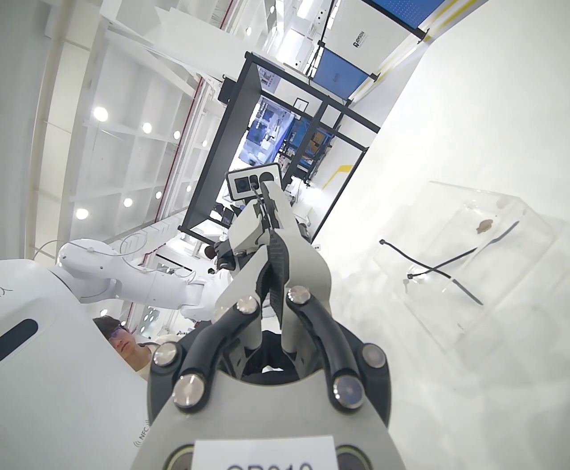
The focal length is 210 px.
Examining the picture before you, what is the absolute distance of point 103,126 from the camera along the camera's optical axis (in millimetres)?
2479

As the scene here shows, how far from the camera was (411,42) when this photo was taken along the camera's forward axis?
1643mm

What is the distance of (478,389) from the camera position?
128 millimetres

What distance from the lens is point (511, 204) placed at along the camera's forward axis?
16.7 cm

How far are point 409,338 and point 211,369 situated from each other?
21.0cm

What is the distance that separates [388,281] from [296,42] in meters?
4.794

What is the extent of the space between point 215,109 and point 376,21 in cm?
318.7

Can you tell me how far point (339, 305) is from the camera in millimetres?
327

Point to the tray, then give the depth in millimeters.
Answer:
[512,208], 165 millimeters

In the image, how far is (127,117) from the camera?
2.782m

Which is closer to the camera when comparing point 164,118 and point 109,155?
point 109,155

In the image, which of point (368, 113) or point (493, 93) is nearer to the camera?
point (493, 93)

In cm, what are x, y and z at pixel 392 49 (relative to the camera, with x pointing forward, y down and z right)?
(172.2, -145.5, 95.1)

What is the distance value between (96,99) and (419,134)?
3.211 m

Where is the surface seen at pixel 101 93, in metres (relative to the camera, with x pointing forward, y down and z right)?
(2.301, -1.445, -1.984)

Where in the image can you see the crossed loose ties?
[434,268]

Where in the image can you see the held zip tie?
(254,188)

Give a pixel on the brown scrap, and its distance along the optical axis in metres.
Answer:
(486, 224), 0.182 metres

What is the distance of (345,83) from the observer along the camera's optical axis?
7.469ft

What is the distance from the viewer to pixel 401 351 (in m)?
0.198

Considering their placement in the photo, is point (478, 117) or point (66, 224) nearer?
point (478, 117)
